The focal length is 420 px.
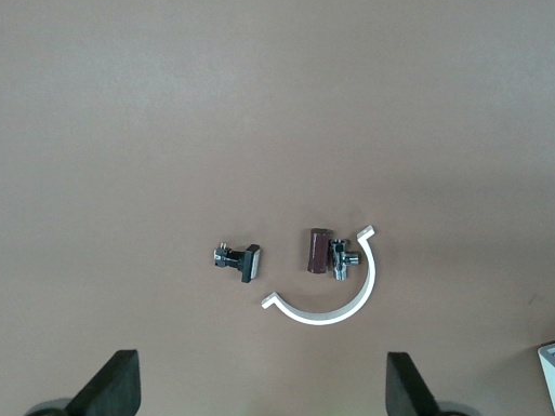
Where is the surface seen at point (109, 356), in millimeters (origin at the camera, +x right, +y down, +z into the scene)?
(-269, 238, 672)

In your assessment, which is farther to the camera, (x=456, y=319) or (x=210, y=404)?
(x=210, y=404)

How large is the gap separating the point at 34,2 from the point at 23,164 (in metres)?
0.22

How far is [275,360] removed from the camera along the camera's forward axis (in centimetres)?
65.5

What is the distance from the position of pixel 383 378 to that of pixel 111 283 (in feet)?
1.47

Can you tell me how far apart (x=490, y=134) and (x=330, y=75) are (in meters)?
0.23

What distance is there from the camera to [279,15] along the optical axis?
555 mm

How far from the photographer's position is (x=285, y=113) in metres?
0.58

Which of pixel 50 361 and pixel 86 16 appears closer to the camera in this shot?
pixel 86 16

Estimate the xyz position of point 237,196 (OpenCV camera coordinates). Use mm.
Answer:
(-57, -17, 607)

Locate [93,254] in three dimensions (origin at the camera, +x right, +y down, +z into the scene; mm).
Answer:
(-278, 71, 639)

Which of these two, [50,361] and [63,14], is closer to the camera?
[63,14]

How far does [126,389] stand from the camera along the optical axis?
5.55 inches

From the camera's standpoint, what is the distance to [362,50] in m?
0.56

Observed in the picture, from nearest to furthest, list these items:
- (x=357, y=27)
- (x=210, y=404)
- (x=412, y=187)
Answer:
1. (x=357, y=27)
2. (x=412, y=187)
3. (x=210, y=404)

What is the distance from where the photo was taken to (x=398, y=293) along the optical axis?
24.41 inches

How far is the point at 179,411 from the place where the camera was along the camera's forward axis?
2.248 ft

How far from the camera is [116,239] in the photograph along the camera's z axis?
0.63 m

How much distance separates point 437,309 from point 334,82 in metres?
0.37

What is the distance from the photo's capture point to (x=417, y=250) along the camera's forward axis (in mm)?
605

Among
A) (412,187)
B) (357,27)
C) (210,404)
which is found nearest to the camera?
(357,27)

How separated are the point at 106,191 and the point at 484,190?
0.54 m

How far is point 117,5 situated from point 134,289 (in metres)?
0.40
